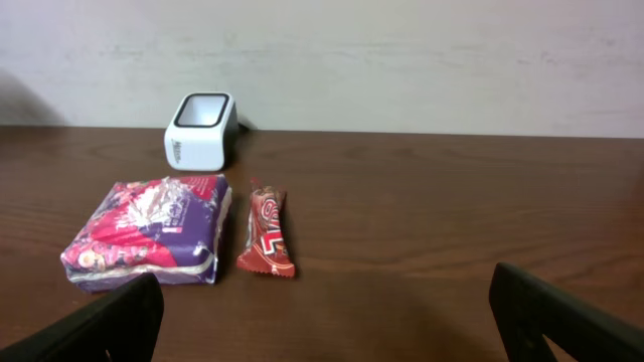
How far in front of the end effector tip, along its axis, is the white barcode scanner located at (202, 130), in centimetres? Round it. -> 37
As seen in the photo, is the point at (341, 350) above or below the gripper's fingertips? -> below
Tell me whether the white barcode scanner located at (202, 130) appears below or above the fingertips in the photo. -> above
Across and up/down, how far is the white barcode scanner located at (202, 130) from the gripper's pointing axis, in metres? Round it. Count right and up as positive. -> [-0.17, -0.06]
